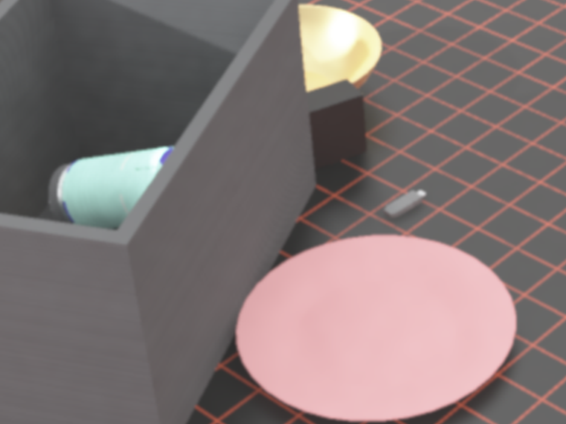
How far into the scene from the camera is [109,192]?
139.8 centimetres

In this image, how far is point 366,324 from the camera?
4.650 feet

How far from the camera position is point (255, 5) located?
1472 millimetres

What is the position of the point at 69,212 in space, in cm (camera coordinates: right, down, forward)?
(-18.6, 0.0, 142.8)

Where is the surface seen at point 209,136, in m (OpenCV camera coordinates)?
(-0.059, -0.061, 1.309)

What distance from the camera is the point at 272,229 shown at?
148.8cm

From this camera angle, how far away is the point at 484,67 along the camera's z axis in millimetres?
1740

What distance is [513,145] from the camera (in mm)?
1619

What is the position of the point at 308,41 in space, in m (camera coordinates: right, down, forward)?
(0.028, -0.186, 1.771)

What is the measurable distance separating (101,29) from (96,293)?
401 millimetres

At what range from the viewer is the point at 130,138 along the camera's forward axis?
1620 mm

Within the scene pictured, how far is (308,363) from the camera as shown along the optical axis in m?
1.38

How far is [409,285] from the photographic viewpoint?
4.768 feet
